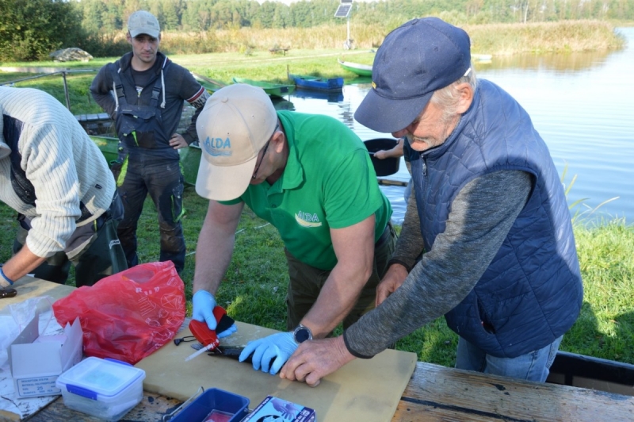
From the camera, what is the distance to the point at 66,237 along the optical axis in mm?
1918

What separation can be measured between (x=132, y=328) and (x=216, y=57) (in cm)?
2529

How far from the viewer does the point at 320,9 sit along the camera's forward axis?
6644 cm

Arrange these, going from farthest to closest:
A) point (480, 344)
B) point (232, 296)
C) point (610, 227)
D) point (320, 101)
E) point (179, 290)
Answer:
point (320, 101) → point (610, 227) → point (232, 296) → point (179, 290) → point (480, 344)

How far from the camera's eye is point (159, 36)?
12.5 feet

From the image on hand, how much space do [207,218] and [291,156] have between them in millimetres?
526

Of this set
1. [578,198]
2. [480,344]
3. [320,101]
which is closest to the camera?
[480,344]

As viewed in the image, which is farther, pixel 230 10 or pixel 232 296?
pixel 230 10

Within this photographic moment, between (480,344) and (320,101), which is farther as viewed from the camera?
(320,101)

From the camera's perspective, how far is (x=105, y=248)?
7.84 ft

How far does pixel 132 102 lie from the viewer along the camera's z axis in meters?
3.76

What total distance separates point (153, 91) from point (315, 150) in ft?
8.52

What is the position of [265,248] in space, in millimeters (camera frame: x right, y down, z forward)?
(-497, 366, 4637)

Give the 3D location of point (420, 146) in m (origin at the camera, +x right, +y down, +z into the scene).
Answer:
(0.28, -0.18, 1.29)

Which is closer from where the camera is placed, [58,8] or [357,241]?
[357,241]

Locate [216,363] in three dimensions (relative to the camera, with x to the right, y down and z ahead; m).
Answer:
(-0.31, 0.48, 1.50)

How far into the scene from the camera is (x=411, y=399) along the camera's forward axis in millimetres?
1315

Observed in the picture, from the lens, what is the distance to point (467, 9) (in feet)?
166

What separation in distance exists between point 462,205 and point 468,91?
0.29 m

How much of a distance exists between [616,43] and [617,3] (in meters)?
27.8

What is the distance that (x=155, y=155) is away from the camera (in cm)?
374

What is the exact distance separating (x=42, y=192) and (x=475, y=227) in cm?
162

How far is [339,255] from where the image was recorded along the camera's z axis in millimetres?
1579
